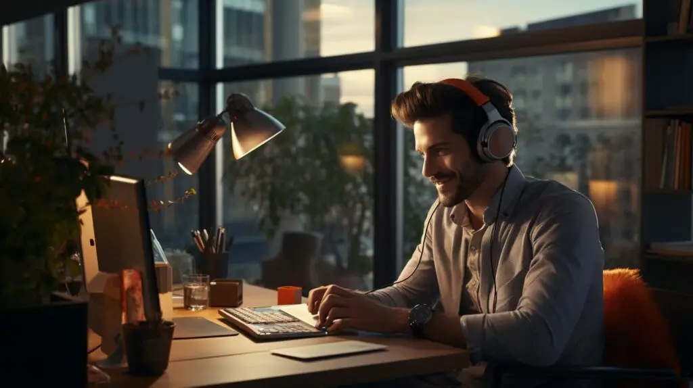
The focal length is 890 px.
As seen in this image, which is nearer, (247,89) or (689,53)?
(689,53)

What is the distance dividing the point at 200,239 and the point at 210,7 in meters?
3.42

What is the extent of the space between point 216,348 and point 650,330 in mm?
1042

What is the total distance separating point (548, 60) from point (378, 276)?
1.47 metres

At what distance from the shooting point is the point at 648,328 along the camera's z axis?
84.9 inches

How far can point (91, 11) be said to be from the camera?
19.4ft

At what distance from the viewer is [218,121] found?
8.48 ft

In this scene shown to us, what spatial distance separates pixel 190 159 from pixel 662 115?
1829mm

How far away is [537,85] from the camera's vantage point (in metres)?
4.00

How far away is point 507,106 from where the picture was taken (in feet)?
7.91

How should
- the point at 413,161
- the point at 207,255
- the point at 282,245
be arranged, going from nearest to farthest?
the point at 207,255 → the point at 413,161 → the point at 282,245

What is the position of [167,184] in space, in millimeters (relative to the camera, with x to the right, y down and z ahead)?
(-1185, -60, 5879)

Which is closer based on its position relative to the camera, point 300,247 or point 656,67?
point 656,67

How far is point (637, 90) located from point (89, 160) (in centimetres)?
273

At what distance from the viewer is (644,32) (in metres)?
3.33

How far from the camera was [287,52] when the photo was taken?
18.0 ft

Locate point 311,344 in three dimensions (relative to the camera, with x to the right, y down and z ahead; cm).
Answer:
(-8, 34, 200)

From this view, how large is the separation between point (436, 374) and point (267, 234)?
11.1 ft

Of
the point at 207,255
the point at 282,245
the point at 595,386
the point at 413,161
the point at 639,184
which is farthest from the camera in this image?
the point at 282,245

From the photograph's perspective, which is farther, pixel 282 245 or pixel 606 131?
pixel 282 245

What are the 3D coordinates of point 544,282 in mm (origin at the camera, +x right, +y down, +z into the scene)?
(457, 204, 2049)

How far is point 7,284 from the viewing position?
1406 mm

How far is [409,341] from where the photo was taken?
204cm
